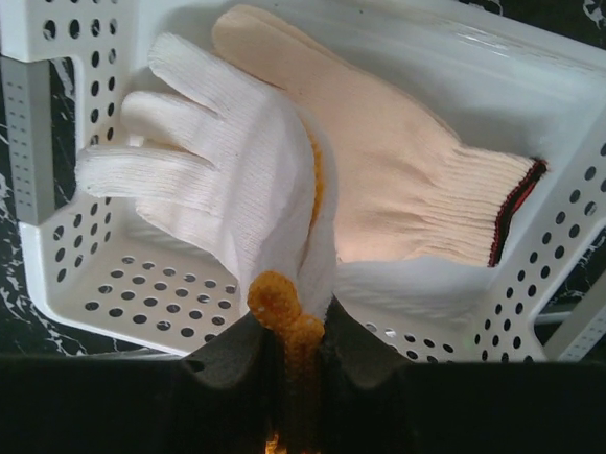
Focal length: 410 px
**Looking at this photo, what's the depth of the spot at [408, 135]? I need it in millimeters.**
228mm

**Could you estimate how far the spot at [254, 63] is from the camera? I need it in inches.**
8.8in

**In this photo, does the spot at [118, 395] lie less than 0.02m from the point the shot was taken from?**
no

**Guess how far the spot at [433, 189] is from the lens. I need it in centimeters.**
24.0cm

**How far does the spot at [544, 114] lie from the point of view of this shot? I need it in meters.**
0.233m

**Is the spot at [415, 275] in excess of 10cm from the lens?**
yes

